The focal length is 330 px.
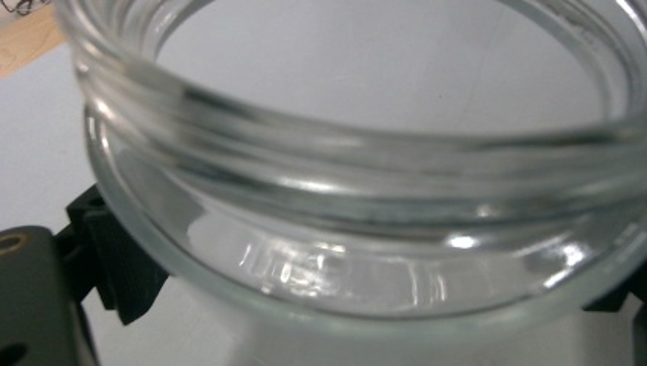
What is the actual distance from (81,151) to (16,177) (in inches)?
1.34

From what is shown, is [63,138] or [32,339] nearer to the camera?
[32,339]

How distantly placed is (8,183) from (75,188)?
3.7 cm

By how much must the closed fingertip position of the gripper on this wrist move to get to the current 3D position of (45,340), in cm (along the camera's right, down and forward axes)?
(-4.5, 2.7, -6.0)

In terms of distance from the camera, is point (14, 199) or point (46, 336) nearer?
point (46, 336)

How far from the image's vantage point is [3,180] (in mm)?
182

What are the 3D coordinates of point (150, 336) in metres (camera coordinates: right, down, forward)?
(-0.074, 0.066, 0.141)

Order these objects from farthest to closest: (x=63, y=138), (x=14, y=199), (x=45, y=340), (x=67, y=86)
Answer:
(x=67, y=86), (x=63, y=138), (x=14, y=199), (x=45, y=340)

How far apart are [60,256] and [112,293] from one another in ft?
0.045

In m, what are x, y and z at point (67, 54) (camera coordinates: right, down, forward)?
(-0.189, -0.096, 0.243)

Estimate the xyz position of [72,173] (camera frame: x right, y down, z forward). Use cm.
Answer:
(-14.2, -0.6, 18.6)

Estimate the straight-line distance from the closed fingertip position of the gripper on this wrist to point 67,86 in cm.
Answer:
22.4

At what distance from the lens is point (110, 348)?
5.43 inches

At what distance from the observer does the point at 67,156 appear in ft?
0.632

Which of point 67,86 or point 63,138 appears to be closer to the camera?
point 63,138

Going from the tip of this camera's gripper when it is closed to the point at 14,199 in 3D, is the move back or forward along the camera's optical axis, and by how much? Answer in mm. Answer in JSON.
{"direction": "forward", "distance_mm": 68}

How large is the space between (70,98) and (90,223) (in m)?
0.200

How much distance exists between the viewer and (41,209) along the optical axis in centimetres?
17.3

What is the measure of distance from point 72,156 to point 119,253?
0.528ft

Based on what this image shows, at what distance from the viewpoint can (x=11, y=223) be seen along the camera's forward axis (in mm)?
168

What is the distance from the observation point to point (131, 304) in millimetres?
75

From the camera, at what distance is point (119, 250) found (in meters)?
0.073

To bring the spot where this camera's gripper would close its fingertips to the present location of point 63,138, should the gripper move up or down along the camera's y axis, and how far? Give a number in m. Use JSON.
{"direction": "up", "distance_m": 0.023}

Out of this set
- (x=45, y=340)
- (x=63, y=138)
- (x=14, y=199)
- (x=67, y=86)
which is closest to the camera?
(x=45, y=340)

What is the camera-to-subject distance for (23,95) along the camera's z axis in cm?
21.9

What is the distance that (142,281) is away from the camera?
7.7 centimetres

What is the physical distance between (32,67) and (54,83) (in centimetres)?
2.6
